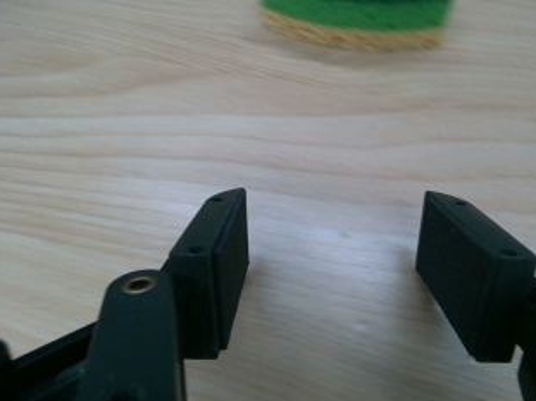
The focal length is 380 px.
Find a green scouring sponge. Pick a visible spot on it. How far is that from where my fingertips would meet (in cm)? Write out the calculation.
Where the fingertips would meet: at (332, 228), depth ≈ 11.2 cm
Green scouring sponge: at (366, 24), depth ≈ 14.8 cm
Forward = object depth - fingertip depth = 14.8 - 11.2 = 3.6 cm
Right of the fingertips ≈ 1.6 cm
Down from the fingertips ≈ -7.9 cm
Total distance = √(forward² + right² + down²) = √(3.6² + 1.6² + (-7.9)²) = 8.8 cm
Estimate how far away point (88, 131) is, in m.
0.14
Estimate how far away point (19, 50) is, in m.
0.16
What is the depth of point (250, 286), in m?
0.11
